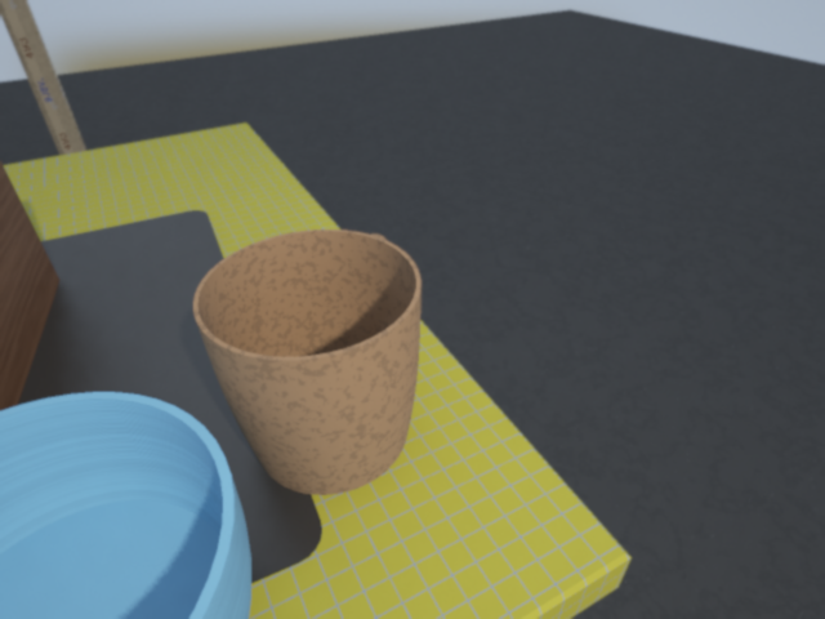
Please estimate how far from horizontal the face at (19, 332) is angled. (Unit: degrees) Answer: 90 degrees
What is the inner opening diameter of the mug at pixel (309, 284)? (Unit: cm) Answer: 8.5cm
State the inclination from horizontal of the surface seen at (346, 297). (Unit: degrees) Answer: 87 degrees
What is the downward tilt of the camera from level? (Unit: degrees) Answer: 38 degrees
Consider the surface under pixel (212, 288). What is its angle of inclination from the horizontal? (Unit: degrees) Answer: 89 degrees
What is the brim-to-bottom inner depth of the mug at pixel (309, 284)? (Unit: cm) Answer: 8.4cm
